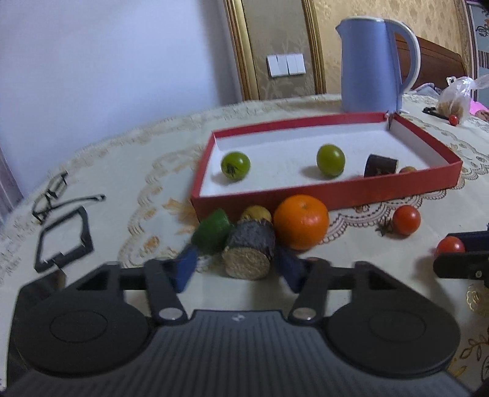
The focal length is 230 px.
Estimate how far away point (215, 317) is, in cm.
5.5
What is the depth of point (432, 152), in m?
0.230
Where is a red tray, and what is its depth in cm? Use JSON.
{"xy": [281, 149], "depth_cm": 32.5}
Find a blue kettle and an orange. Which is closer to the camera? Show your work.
Blue kettle: pixel (372, 86), depth ~ 38.2 cm
Orange: pixel (301, 218), depth ~ 16.0 cm
Comparison: 16.0 < 38.2
Closer to the camera: orange
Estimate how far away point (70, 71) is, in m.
0.659
